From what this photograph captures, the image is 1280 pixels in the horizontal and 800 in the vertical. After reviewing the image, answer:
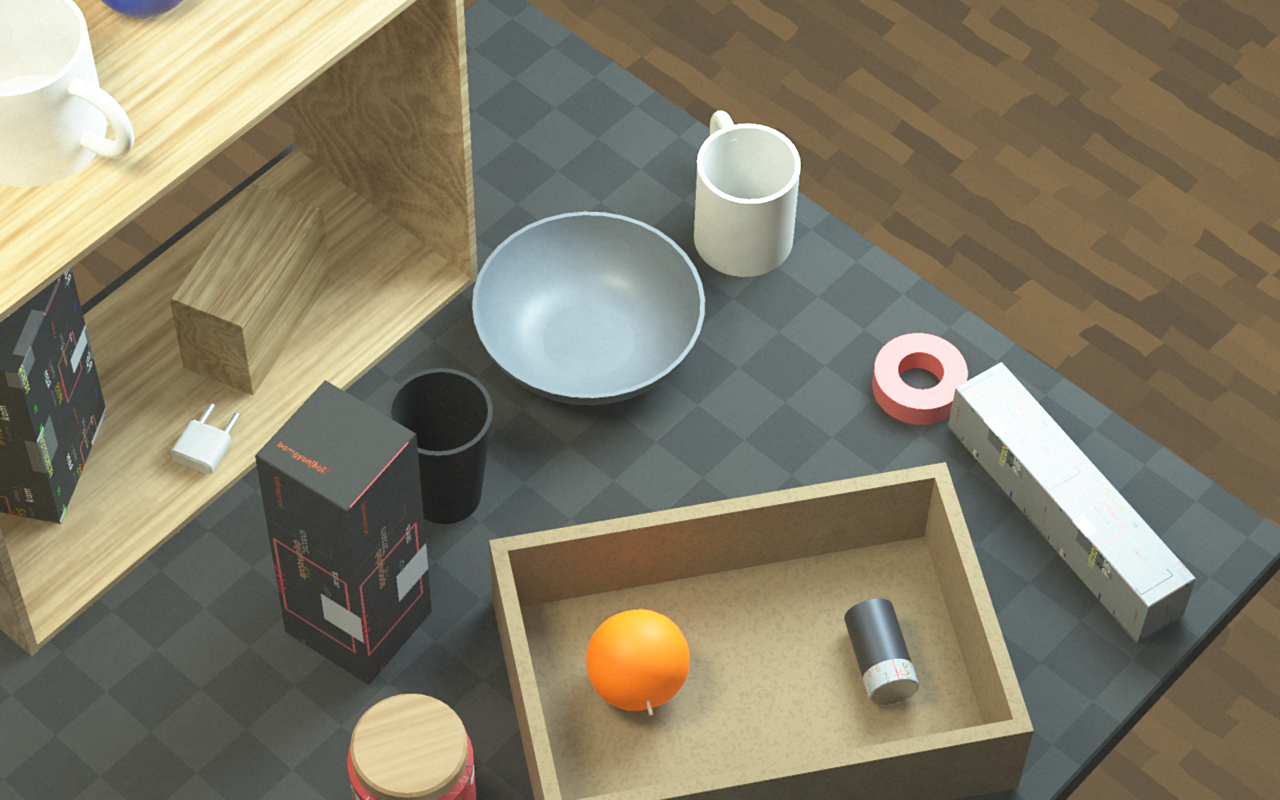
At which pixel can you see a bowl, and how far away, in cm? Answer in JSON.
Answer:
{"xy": [588, 307], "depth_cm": 199.8}

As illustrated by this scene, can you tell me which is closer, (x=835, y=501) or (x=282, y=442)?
(x=282, y=442)

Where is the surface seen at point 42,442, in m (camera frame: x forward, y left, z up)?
(1.815, 0.381, -0.027)

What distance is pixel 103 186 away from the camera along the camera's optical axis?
164.3 cm

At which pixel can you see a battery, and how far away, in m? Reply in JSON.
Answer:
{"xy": [881, 652], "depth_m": 1.806}

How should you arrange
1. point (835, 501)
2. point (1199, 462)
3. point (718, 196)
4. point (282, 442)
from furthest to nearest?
point (1199, 462) → point (718, 196) → point (835, 501) → point (282, 442)

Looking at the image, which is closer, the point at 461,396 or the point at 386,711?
the point at 386,711

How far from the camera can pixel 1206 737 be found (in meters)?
2.596

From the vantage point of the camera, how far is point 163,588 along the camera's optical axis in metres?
1.866

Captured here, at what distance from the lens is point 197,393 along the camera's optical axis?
76.69 inches

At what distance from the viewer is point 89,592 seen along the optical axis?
185.6 centimetres

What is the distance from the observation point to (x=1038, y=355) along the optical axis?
9.317ft

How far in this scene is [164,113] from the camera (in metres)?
1.675

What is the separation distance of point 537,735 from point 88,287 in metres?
1.289

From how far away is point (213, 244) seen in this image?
75.67 inches

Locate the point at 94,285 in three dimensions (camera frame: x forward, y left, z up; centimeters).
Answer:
(287.2, 55.1, 11.6)

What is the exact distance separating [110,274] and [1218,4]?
1232 millimetres

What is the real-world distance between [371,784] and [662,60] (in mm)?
1510

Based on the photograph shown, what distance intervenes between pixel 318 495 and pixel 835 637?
1.241ft
